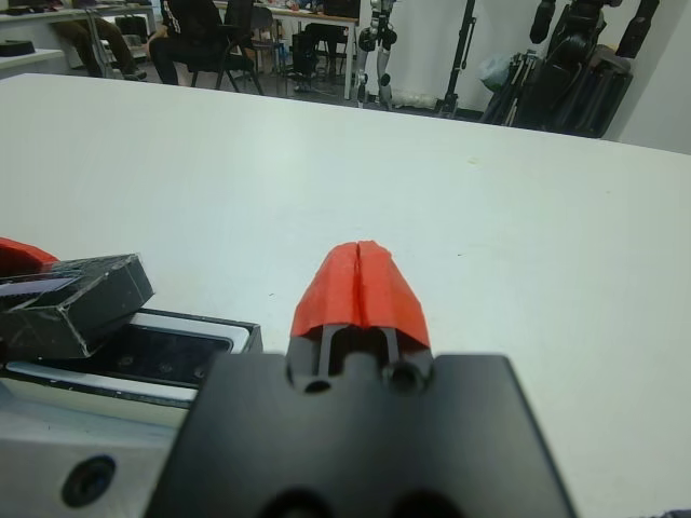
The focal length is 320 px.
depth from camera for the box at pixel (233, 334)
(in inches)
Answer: 6.1
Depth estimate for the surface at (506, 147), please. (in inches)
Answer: 18.6
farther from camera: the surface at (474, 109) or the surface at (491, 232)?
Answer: surface at (474, 109)
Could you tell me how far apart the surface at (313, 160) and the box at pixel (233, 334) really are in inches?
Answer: 11.0
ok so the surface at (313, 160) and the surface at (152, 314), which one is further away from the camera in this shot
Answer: surface at (313, 160)
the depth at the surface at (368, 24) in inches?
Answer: 99.0
